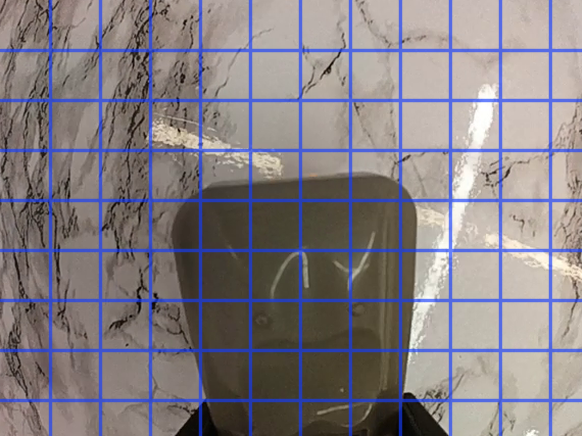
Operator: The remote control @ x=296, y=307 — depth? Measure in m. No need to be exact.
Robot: Close to 0.06 metres.
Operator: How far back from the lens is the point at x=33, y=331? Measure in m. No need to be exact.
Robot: Roughly 0.12 metres.
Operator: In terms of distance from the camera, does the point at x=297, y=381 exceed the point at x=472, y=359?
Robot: no
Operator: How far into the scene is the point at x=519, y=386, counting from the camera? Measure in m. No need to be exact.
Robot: Somewhere near 0.11 metres.
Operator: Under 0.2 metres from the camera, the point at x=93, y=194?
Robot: yes
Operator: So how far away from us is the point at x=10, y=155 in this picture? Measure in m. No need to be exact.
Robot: 0.12 metres or so.
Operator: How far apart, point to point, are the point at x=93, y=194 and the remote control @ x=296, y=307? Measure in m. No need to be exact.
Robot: approx 0.10 metres
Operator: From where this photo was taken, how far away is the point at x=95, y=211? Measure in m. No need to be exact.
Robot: I'd estimate 0.12 metres.
